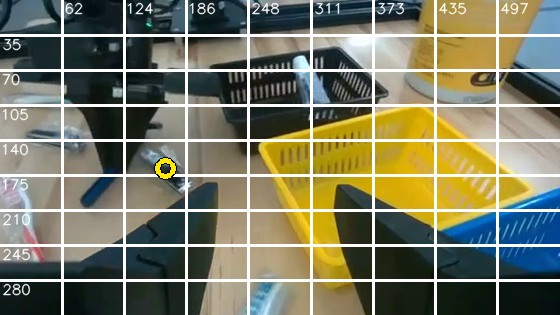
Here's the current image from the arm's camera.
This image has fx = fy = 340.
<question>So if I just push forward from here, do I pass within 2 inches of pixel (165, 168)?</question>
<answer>No.</answer>
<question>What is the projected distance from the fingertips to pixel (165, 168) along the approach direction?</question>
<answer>7.5 inches.</answer>
